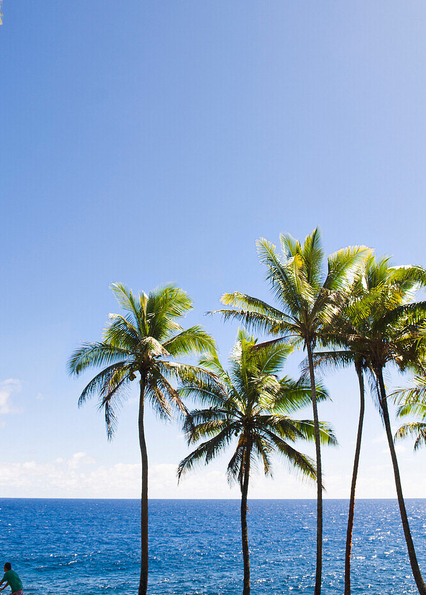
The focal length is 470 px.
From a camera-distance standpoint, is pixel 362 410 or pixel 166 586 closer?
pixel 362 410

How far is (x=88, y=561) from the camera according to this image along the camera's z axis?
144ft

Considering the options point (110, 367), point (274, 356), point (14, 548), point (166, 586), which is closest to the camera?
point (110, 367)

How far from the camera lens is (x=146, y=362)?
1683 centimetres

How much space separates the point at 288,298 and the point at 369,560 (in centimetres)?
3952

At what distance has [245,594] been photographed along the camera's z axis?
54.1 ft

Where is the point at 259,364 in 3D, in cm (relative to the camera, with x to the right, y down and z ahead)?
(195, 284, 1962)

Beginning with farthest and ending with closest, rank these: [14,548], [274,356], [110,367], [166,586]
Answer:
1. [14,548]
2. [166,586]
3. [274,356]
4. [110,367]

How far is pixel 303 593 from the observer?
2987cm

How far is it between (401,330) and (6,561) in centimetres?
4381

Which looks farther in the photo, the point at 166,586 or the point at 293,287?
the point at 166,586

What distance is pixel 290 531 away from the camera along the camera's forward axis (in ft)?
254

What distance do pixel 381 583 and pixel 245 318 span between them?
27018mm

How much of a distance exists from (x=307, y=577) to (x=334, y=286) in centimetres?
2771

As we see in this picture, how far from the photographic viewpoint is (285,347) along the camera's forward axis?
19.7 metres

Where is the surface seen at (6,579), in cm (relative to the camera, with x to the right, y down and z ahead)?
(-610, 834, 1364)

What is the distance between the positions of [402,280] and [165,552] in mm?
46262

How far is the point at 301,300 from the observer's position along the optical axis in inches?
676

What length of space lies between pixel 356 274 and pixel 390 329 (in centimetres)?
257

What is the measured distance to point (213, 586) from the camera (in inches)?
1255

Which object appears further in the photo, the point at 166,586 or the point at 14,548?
the point at 14,548

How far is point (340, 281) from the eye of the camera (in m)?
18.3

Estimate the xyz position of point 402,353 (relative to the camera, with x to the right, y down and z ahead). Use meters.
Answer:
(6.90, 2.06, 17.05)
